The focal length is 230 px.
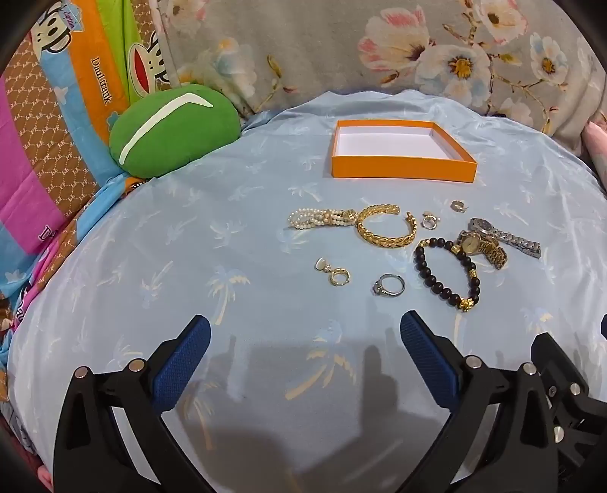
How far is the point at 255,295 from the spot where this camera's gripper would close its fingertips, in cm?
5.9

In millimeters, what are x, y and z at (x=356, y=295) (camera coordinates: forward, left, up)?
(164, -38, -36)

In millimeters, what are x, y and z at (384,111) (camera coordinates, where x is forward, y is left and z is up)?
(450, -188, 311)

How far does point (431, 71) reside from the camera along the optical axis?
38.9 centimetres

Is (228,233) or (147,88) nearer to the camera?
(228,233)

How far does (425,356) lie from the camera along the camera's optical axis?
0.08 metres

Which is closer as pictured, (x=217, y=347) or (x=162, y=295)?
(x=217, y=347)

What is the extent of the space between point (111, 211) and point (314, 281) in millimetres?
482

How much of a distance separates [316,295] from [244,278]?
65 mm

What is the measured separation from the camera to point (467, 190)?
246mm

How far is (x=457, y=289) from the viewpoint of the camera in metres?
0.15

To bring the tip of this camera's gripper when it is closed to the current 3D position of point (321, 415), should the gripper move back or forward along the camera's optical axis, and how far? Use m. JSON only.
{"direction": "back", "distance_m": 0.025}

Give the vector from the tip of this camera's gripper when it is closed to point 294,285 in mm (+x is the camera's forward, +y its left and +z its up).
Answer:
(48, 6, 4)

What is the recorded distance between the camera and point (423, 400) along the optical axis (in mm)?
99

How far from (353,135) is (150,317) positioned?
44.8cm

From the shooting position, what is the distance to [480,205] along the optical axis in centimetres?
22.0

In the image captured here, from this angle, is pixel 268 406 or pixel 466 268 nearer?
pixel 268 406

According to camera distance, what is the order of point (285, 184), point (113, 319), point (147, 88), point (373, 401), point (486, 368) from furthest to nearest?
point (147, 88) > point (285, 184) > point (113, 319) > point (373, 401) > point (486, 368)

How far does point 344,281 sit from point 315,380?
0.08 m

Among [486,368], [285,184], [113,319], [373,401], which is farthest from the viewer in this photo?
[285,184]

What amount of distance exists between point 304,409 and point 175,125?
0.59 meters

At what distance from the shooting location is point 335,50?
410 millimetres

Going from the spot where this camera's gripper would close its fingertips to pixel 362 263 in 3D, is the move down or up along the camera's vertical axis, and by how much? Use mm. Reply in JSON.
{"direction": "up", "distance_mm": 20}

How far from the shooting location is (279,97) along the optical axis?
54.3cm

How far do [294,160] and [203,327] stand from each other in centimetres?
32.1

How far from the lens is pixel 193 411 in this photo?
11.0 centimetres

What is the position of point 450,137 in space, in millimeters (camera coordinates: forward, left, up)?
(313, -255, 189)
